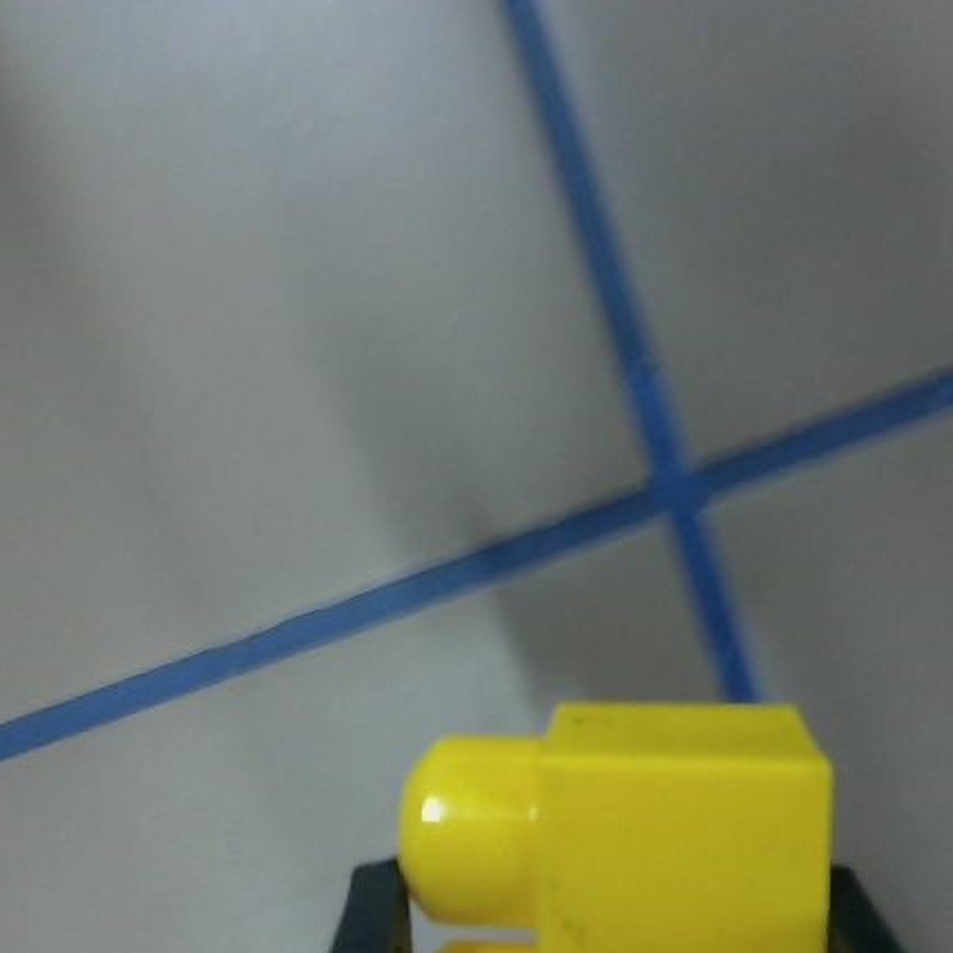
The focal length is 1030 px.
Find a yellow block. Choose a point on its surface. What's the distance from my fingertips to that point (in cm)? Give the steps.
Where the fingertips would meet: at (615, 911), depth ~ 16.0 cm
Yellow block: at (655, 838), depth ~ 13.6 cm
Ahead = object depth - fingertip depth = 13.6 - 16.0 = -2.4 cm
Right of the fingertips ~ 0.3 cm
Down from the fingertips ~ -1.8 cm
Distance = sqrt(ahead**2 + right**2 + down**2) = sqrt((-2.4)**2 + 0.3**2 + (-1.8)**2) = 3.0 cm
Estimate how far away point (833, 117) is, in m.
0.274
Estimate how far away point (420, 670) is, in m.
0.287
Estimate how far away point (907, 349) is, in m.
0.275
